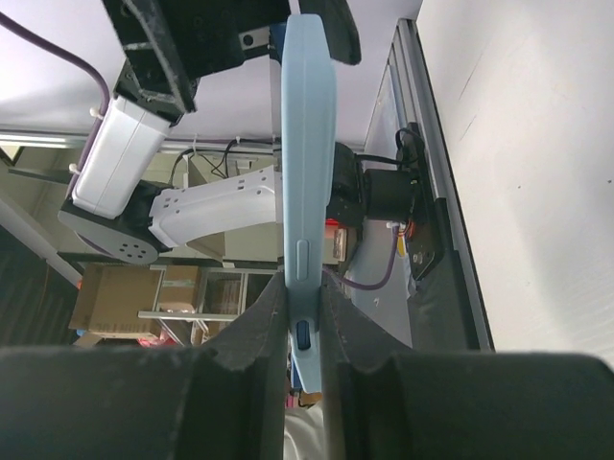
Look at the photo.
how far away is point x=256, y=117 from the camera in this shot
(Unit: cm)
74.6 centimeters.

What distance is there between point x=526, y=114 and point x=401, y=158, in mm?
231 millimeters.

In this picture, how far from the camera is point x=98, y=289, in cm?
266.6 centimeters.

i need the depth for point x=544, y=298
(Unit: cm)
23.0 centimeters.

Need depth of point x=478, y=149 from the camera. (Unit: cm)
32.3 centimeters.

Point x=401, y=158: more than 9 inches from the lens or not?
Yes.

